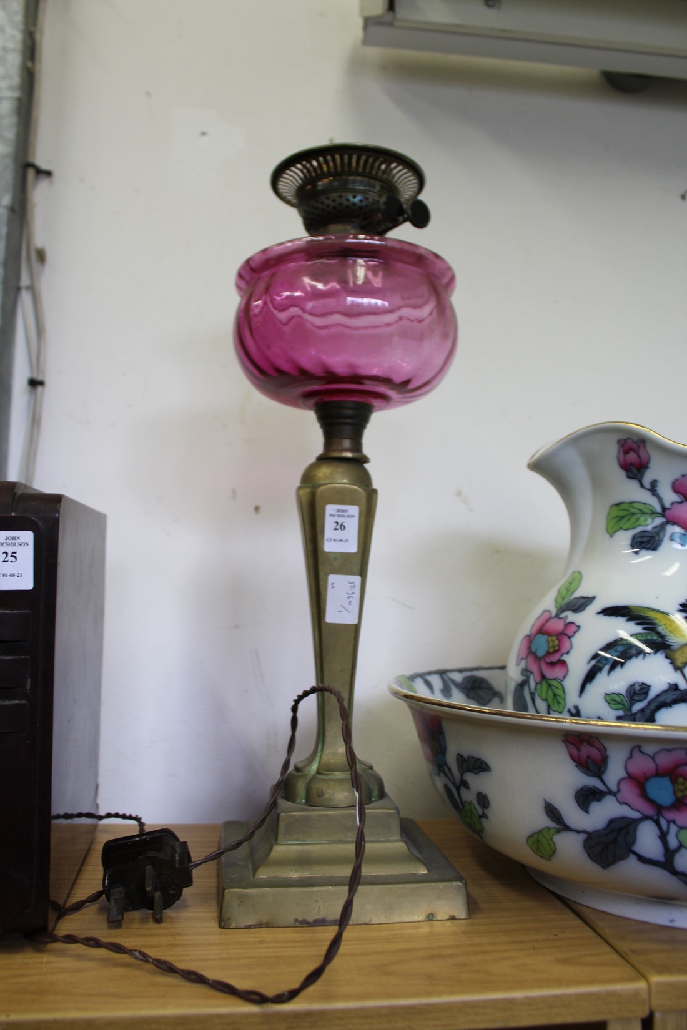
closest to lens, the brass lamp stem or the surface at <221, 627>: The brass lamp stem
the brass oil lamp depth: 0.629m
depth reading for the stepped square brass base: 0.597m
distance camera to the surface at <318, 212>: 0.647m
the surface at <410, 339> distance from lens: 0.627m
